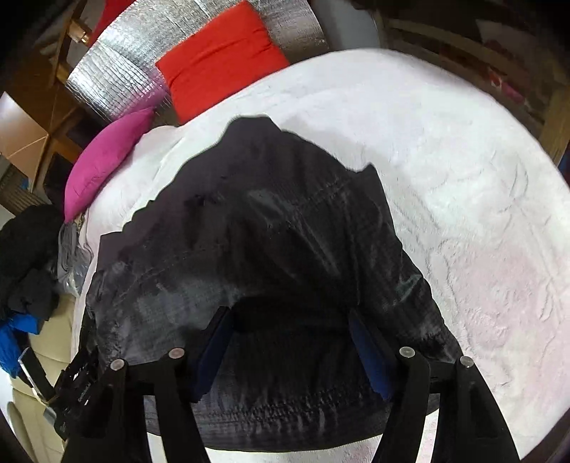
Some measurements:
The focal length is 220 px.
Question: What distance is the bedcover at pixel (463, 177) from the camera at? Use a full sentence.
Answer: The bedcover at pixel (463, 177) has a depth from the camera of 0.15 metres.

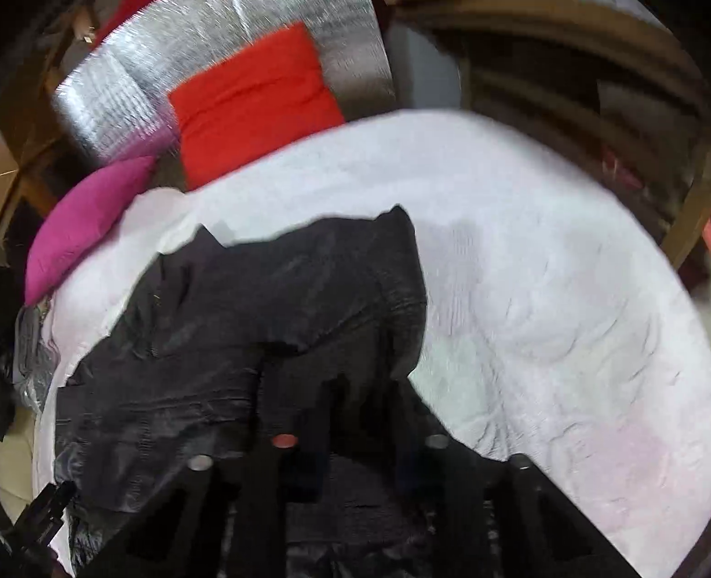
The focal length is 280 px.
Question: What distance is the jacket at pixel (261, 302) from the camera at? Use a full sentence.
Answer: The jacket at pixel (261, 302) has a depth from the camera of 0.20 metres.

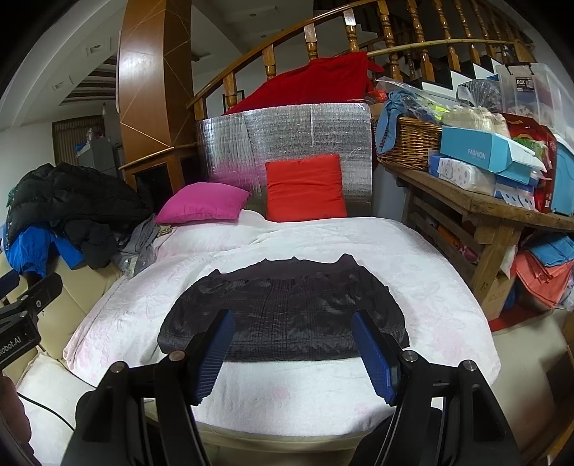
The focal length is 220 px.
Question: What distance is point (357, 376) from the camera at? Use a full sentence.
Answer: Point (357, 376) has a depth from the camera of 0.34 metres.

